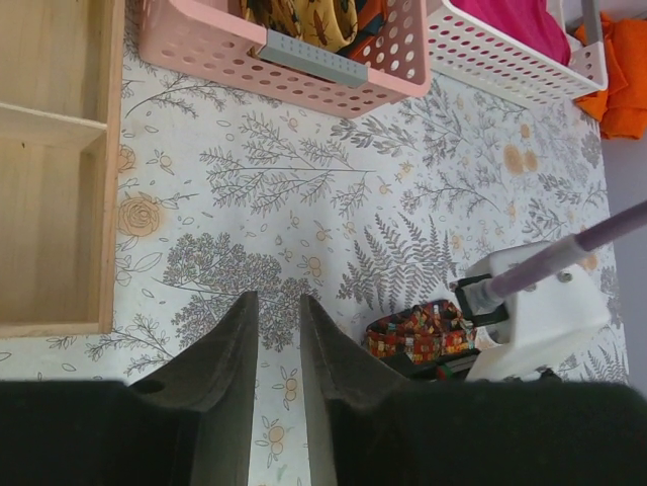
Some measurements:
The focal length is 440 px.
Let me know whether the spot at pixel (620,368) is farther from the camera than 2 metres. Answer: no
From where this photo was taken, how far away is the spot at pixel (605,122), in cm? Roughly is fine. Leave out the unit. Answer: 72
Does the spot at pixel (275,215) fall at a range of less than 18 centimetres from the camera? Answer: no
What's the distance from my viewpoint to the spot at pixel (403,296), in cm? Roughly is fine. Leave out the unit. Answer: 41
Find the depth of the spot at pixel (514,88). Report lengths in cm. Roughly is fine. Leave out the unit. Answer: 53
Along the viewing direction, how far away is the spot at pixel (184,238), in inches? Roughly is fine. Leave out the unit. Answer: 11
